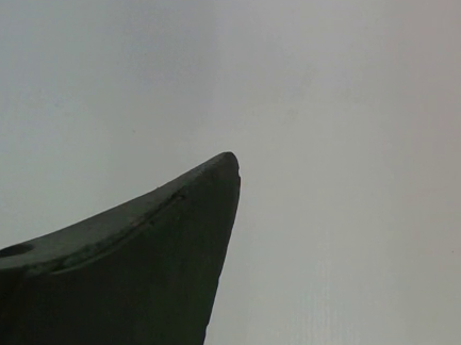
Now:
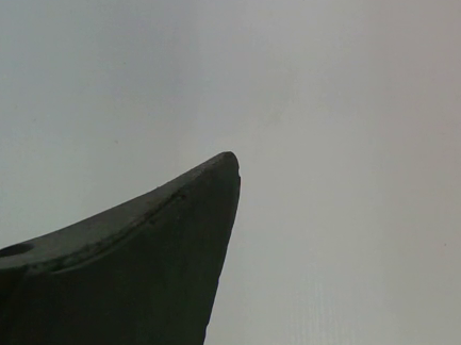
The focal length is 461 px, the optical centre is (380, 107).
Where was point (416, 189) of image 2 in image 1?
[426, 194]
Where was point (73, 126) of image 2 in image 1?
[89, 112]
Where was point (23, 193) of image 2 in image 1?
[36, 176]
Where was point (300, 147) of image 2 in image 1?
[312, 146]
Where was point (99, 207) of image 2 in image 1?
[110, 195]
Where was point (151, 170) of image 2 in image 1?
[163, 161]
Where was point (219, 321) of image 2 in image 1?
[223, 316]
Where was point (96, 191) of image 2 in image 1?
[107, 178]
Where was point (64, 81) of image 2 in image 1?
[82, 67]
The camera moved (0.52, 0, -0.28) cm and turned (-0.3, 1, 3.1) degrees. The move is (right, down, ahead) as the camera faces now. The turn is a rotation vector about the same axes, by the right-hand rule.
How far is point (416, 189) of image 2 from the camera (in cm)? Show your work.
Same point in image 1: (426, 194)
Lens distortion: small
With the camera's turn undone = (426, 194) rotated by (0.3, -1, -3.1) degrees = (422, 189)
Parallax in x = 422 - 416 = 6 px, too small to triangulate
Estimated depth ≈ 40.7 cm
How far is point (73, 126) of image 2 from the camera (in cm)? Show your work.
Same point in image 1: (89, 112)
Lens distortion: small
With the camera's turn undone = (89, 112) rotated by (0.3, -1, -3.1) degrees = (78, 126)
Parallax in x = 78 - 73 = 5 px, too small to triangulate
Estimated depth ≈ 30.6 cm
